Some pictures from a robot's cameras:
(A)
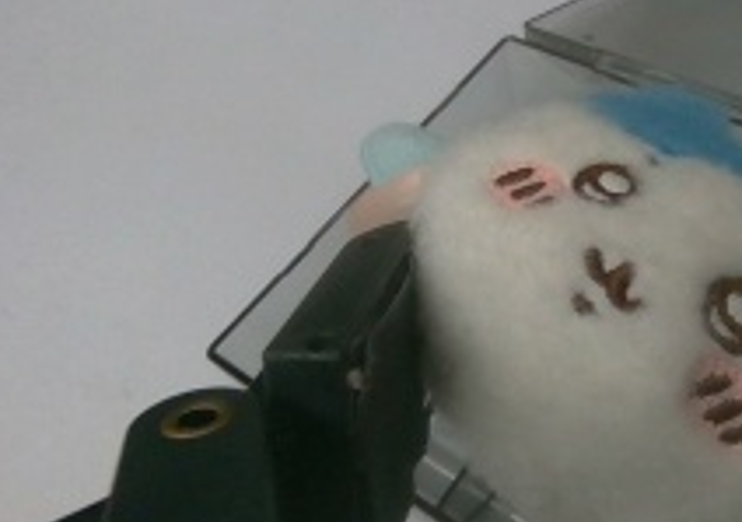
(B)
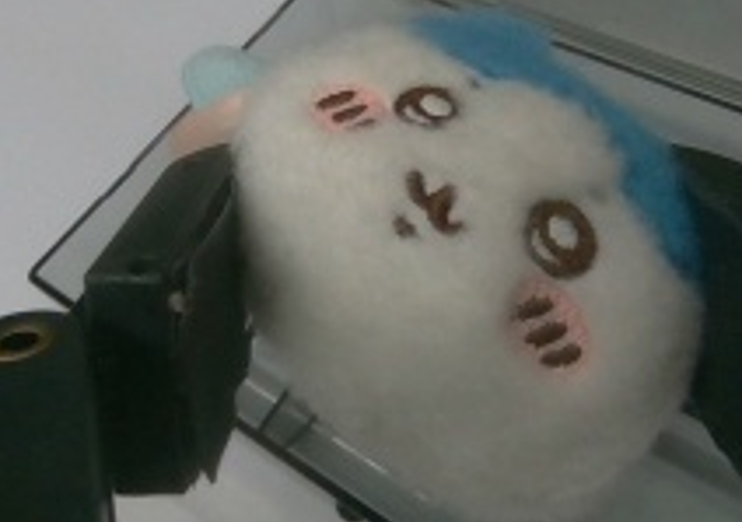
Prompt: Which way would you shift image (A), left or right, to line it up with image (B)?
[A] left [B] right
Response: A

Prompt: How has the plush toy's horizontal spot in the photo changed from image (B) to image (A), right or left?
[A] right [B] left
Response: A

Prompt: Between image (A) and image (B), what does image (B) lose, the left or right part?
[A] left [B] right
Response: A

